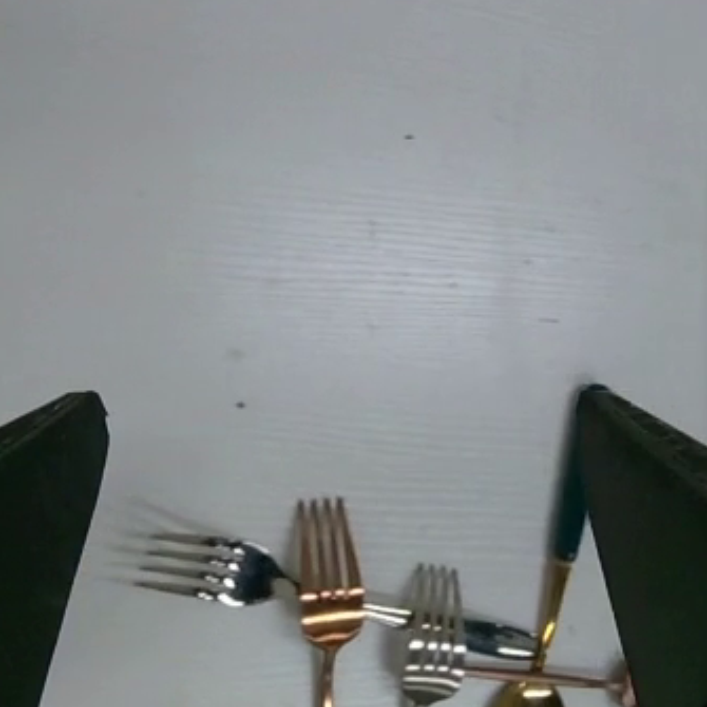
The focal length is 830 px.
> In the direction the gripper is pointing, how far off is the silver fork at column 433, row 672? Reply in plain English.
Along the gripper's pointing direction, the silver fork at column 433, row 672 lies ahead of the fingertips by 0.025 meters.
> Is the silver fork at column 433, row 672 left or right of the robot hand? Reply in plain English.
The lateral correction needed for the silver fork at column 433, row 672 is to the right.
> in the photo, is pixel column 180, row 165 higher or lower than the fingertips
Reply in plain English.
In the photo, pixel column 180, row 165 appears higher than the fingertips.
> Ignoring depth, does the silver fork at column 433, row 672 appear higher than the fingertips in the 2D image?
No.
